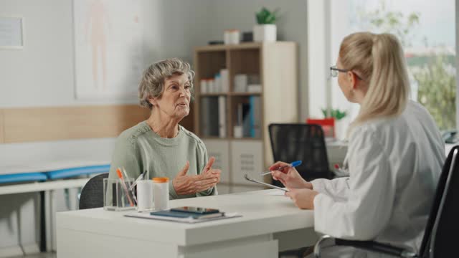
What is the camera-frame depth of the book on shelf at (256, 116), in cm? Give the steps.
Edges: (255, 95), (255, 137)
Actual span across the line of sight ~ 34.6 cm
Span in pixels = 137 - 95 = 42 px
Focal length ~ 770 px
Depth = focal length * actual span / span in pixels = 770 * 34.6 / 42 = 634.3 cm
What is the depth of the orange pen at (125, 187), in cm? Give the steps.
Edges: (117, 168), (133, 206)
Actual span across the line of sight ~ 14.2 cm
Span in pixels = sqrt((133 - 117)**2 + (206 - 168)**2) = 41 px
Depth = focal length * actual span / span in pixels = 770 * 14.2 / 41 = 266.7 cm
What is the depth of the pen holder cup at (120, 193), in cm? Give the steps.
Edges: (118, 179), (118, 211)
Actual span across the line of sight ~ 11.0 cm
Span in pixels = 211 - 179 = 32 px
Depth = focal length * actual span / span in pixels = 770 * 11.0 / 32 = 264.7 cm
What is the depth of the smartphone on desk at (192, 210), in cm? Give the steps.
Edges: (171, 208), (219, 212)
Actual span across the line of sight ~ 15.1 cm
Span in pixels = sqrt((219 - 171)**2 + (212 - 208)**2) = 48 px
Depth = focal length * actual span / span in pixels = 770 * 15.1 / 48 = 242.2 cm
